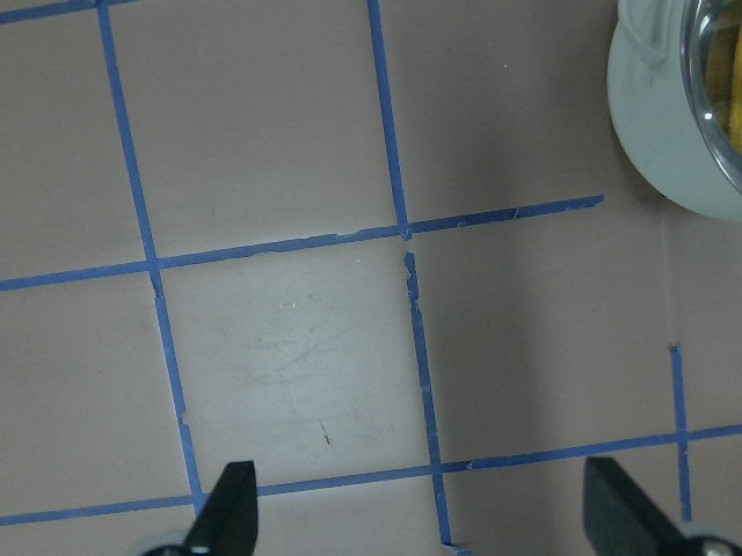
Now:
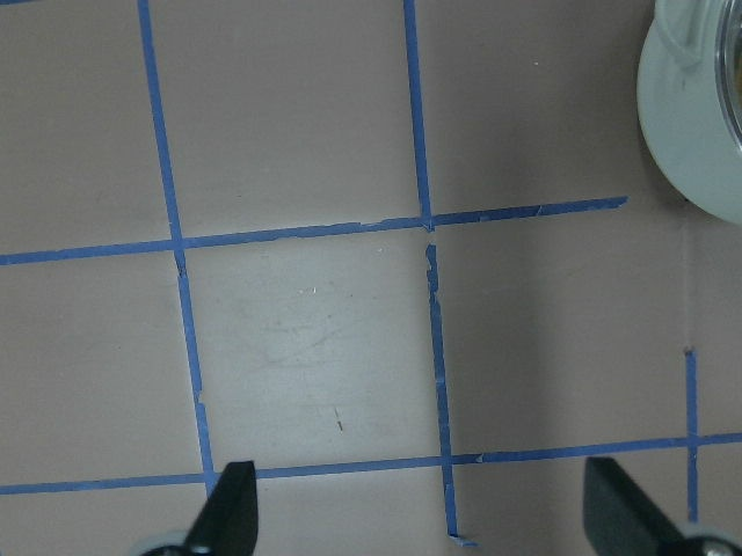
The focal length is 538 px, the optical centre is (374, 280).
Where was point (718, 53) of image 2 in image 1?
[683, 51]
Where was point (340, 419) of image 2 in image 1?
[327, 434]
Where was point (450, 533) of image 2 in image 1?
[444, 542]
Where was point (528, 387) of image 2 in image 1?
[514, 391]
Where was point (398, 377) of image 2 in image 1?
[383, 387]
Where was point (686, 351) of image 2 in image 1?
[671, 347]
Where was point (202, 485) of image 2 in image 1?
[190, 507]
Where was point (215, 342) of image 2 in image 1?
[196, 362]
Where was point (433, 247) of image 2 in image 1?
[411, 255]
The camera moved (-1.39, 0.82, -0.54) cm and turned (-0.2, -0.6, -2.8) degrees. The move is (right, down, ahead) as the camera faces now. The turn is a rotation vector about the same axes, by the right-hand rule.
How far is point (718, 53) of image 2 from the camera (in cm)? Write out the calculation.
Match in image 1: (683, 51)
Lens distortion: small
With the camera's turn undone = (683, 51) rotated by (0.2, 0.6, 2.8) degrees = (702, 63)
Shift in x = 702 - 718 = -16 px
Pixels from centre = 702 - 374 = 328 px
Depth = (focal length · move right - pixels from centre · move ahead) / shift = (538 · (-1.39) - 328 · (-0.54)) / (-16) = (-747.82 - (-177.12)) / (-16) = -570.7 / (-16) = 35.7 cm
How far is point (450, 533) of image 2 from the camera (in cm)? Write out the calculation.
Match in image 1: (444, 542)
Lens distortion: small
With the camera's turn undone = (444, 542) rotated by (0.2, 0.6, 2.8) degrees = (437, 543)
Shift in x = 437 - 450 = -13 px
Pixels from centre = 437 - 374 = 63 px
Depth = (focal length · move right - pixels from centre · move ahead) / shift = (538 · (-1.39) - 63 · (-0.54)) / (-13) = (-747.82 - (-34.02)) / (-13) = -713.8 / (-13) = 54.9 cm
